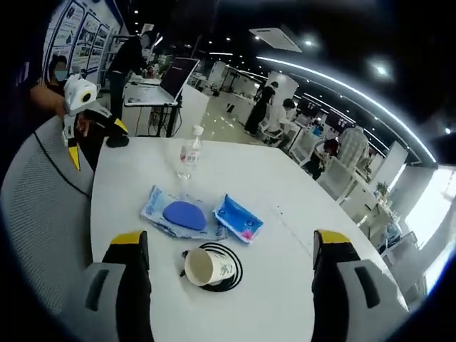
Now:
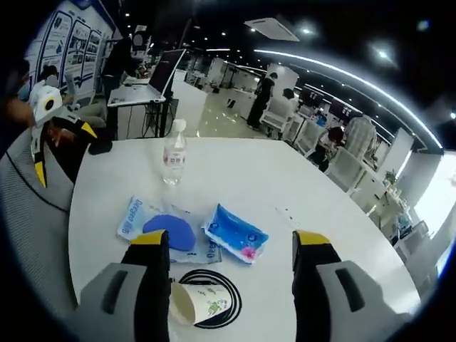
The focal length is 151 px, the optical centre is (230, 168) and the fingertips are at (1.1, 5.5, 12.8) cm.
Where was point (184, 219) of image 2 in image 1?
[197, 206]
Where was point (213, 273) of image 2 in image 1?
[221, 246]
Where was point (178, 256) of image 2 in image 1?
[193, 233]
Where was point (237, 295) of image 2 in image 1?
[239, 265]
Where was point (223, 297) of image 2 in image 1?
[230, 262]
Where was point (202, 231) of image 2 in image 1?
[213, 215]
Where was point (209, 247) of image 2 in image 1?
[217, 227]
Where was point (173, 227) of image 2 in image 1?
[188, 211]
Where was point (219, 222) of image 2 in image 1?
[225, 210]
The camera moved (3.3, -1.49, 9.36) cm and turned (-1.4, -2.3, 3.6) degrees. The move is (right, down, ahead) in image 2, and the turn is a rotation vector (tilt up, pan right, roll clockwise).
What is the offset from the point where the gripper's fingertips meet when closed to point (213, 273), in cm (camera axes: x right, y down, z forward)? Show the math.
In image 1: (221, 246)
Lens distortion: too large to triangulate
Estimated depth ≈ 21.7 cm
Right of the camera ≈ -3.0 cm
Down from the camera ≈ 18.7 cm
Offset = (right, down, depth) − fingertips = (-3.0, 18.7, 21.7) − (1.1, 5.5, 12.8) = (-4.1, 13.2, 8.9) cm
Is that point where the fingertips would close? no
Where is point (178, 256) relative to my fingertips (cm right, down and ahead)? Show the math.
In image 1: (193, 233)
Lens distortion: too large to triangulate
Estimated depth ≈ 23.9 cm
Right of the camera ≈ -9.9 cm
Down from the camera ≈ 16.8 cm
Offset = (right, down, depth) − fingertips = (-9.9, 16.8, 23.9) − (1.1, 5.5, 12.8) = (-11.0, 11.3, 11.1) cm
Is that point where the fingertips would close? no
